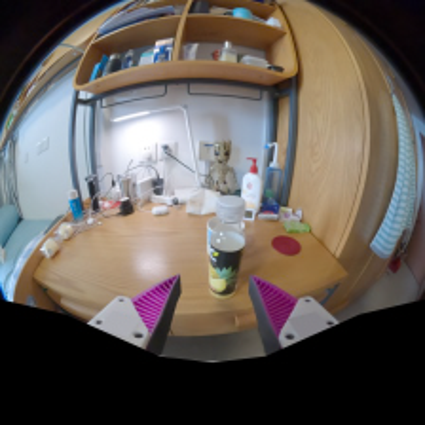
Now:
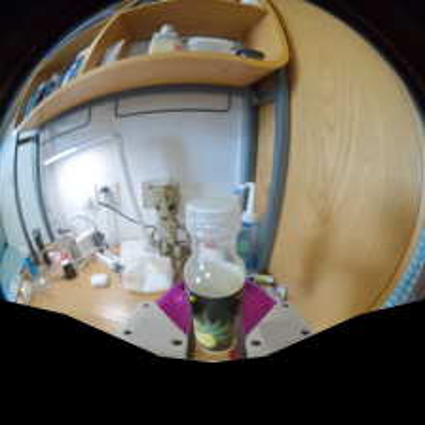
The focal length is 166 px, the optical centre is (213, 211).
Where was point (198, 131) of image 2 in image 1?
[237, 111]
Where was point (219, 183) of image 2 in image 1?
[250, 147]
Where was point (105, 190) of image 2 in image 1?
[165, 147]
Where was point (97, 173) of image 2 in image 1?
[159, 134]
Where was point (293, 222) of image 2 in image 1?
[302, 165]
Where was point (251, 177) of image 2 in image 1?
[273, 144]
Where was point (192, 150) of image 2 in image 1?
[233, 124]
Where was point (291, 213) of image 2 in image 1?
[301, 160]
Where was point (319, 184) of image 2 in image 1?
[315, 140]
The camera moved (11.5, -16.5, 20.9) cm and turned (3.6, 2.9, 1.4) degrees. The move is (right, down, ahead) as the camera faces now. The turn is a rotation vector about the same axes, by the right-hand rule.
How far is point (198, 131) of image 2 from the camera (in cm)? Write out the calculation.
Same point in image 1: (237, 111)
Lens distortion: too large to triangulate
Depth ≈ 48.5 cm
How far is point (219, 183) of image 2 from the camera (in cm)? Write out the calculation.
Same point in image 1: (250, 147)
Lens distortion: too large to triangulate
Depth ≈ 56.2 cm
